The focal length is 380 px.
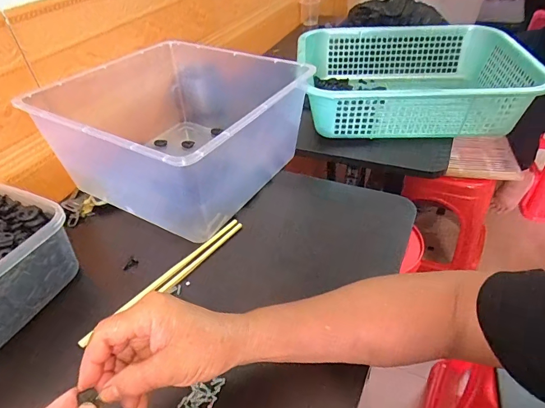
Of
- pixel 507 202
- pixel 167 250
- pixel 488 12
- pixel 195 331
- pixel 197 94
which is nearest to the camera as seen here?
pixel 195 331

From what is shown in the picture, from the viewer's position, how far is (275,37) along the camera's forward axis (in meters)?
1.297

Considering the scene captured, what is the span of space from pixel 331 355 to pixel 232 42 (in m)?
1.212

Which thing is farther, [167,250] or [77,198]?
[77,198]

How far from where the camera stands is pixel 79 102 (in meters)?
0.604

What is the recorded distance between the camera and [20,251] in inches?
15.54

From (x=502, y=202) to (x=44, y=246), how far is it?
161.3 centimetres

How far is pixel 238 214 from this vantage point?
1.764 ft

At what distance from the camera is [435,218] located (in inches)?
57.98

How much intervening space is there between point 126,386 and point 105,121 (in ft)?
1.615

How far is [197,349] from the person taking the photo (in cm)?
27.3

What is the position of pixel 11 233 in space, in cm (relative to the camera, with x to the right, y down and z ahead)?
(-27.8, 3.2, 41.0)

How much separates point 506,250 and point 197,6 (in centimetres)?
156.5

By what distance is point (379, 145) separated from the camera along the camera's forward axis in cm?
64.1

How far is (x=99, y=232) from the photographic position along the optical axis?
55.1 cm

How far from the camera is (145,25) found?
67.7cm

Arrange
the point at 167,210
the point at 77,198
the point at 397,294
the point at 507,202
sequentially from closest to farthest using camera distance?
1. the point at 397,294
2. the point at 167,210
3. the point at 77,198
4. the point at 507,202

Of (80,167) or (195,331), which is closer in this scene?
(195,331)

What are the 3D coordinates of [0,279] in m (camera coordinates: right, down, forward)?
(-0.273, 0.076, 0.385)

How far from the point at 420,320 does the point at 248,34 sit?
1192mm

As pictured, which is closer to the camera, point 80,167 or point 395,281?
point 395,281

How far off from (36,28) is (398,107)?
1.690 ft

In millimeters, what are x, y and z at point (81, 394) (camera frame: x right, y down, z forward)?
(-137, 136, 273)
